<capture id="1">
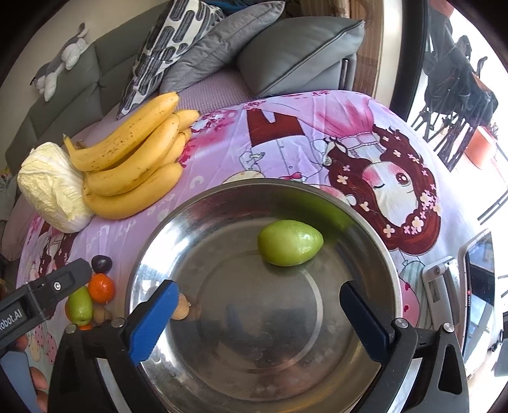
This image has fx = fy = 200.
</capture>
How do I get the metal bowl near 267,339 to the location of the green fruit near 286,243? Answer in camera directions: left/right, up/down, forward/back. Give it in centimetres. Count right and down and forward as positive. [+1.4, -8.4, +0.2]
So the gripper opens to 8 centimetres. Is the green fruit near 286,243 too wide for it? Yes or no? no
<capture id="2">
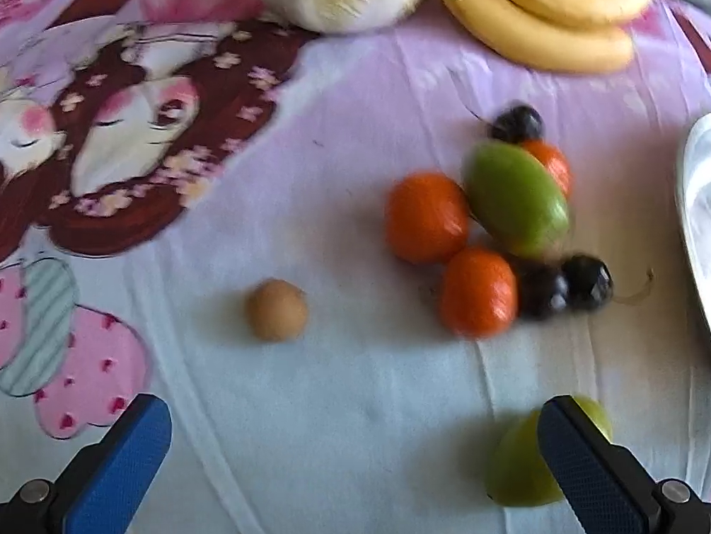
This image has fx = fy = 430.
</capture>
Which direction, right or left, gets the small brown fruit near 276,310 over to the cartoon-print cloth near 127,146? left
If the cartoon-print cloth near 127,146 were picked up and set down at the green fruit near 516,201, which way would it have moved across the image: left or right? right
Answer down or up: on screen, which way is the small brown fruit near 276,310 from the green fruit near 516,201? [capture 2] down
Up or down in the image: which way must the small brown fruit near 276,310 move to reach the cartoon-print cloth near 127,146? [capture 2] up
